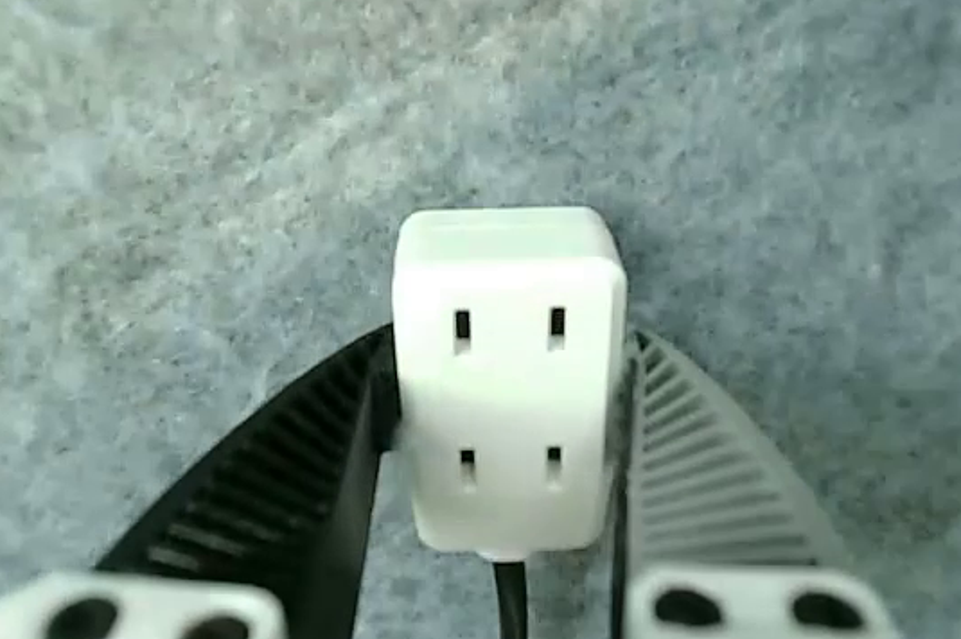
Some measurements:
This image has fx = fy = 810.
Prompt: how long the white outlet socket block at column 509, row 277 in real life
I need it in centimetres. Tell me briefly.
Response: Probably 5.4 centimeters.

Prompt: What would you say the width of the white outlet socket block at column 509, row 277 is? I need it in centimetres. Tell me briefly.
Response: I'd say 3.0 centimeters.

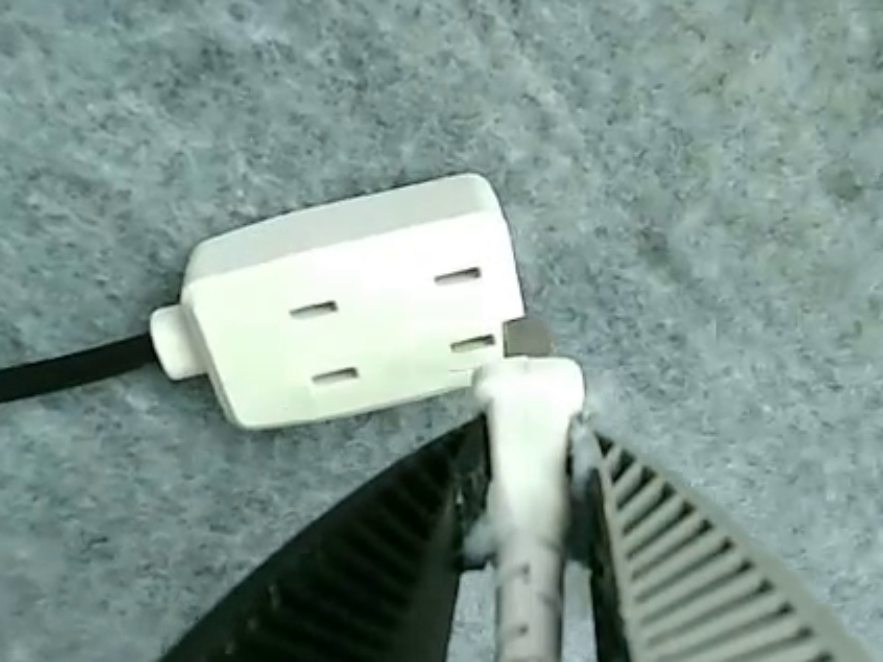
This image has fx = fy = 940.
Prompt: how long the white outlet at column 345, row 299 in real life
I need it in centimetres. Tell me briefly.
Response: Probably 5.7 centimeters.

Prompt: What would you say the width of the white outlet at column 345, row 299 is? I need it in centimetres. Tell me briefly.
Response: I'd say 3.4 centimeters.

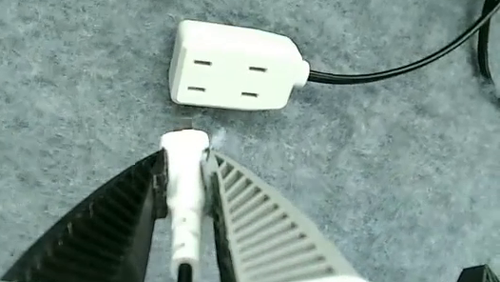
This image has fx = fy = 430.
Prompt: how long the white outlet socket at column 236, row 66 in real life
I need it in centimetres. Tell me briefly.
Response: Probably 5.7 centimeters.

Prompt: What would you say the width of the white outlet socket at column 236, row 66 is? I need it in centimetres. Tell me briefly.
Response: I'd say 3.3 centimeters.

